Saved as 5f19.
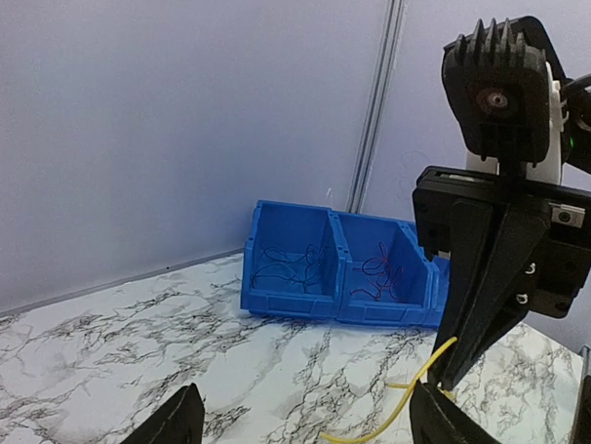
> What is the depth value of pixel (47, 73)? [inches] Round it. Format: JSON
{"value_in": 13}
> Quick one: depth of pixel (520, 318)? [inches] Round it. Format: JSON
{"value_in": 5}
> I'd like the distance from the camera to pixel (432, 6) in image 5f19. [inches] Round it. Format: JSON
{"value_in": 26}
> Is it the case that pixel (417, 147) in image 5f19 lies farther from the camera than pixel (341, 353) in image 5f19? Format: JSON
{"value": true}
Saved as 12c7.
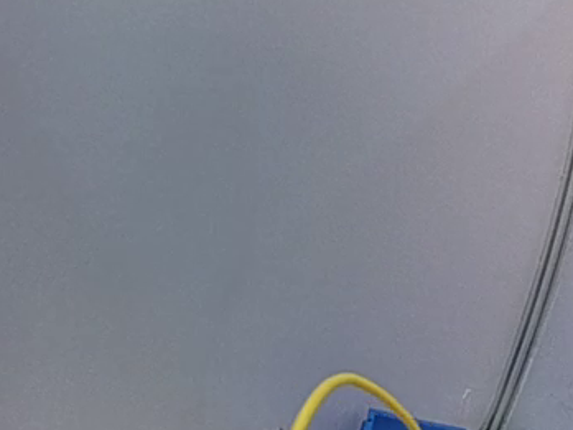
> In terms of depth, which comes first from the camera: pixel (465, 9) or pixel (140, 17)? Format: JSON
{"value": "pixel (140, 17)"}
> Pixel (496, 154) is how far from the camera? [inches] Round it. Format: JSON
{"value_in": 32}
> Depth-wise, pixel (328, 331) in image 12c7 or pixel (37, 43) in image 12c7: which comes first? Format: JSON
{"value": "pixel (37, 43) in image 12c7"}
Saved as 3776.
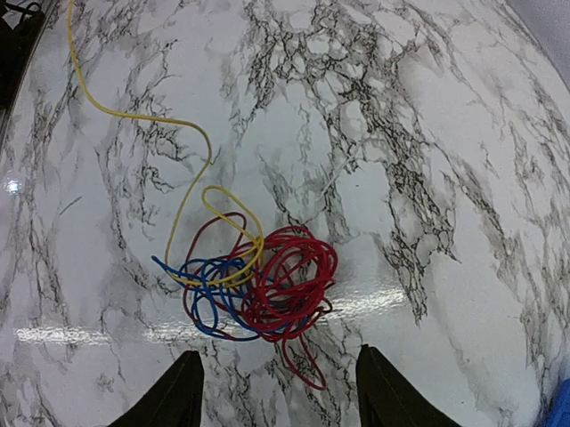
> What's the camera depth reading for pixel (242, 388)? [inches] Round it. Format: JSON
{"value_in": 7}
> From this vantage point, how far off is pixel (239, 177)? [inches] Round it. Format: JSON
{"value_in": 9}
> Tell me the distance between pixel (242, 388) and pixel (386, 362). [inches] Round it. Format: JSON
{"value_in": 5}
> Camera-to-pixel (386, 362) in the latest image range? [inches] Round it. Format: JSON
{"value_in": 3}
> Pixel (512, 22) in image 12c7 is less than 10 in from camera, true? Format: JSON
{"value": false}
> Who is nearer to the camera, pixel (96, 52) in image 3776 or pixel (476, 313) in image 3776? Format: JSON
{"value": "pixel (476, 313) in image 3776"}
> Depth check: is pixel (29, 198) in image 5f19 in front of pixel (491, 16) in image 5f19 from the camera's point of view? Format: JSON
{"value": true}
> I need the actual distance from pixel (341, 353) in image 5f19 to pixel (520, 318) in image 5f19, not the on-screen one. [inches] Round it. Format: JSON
{"value_in": 14}
